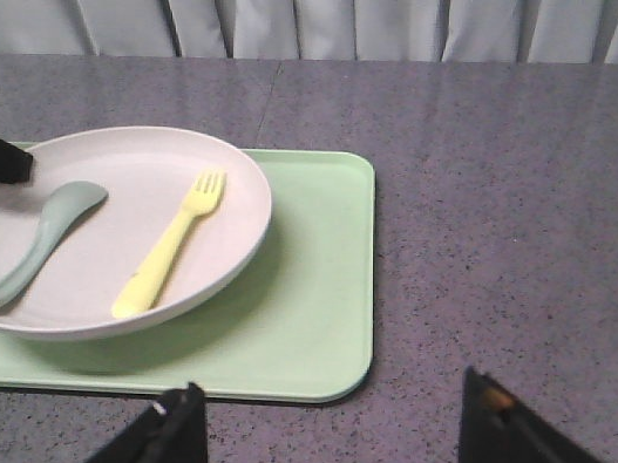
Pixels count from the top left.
Along the direction of approach, how far does the tray at (323, 294) lie ahead of the tips (centimeters)? Format: JSON
Answer:
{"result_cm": 27.3}
How far ahead of your fingertips is the grey-green spoon at (46, 239), counting only the way the gripper faces (centimeters)? Format: JSON
Answer:
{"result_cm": 31.7}
Would the gripper have to move left or right to meet the grey-green spoon at (46, 239)? Format: JSON
Answer:
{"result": "left"}
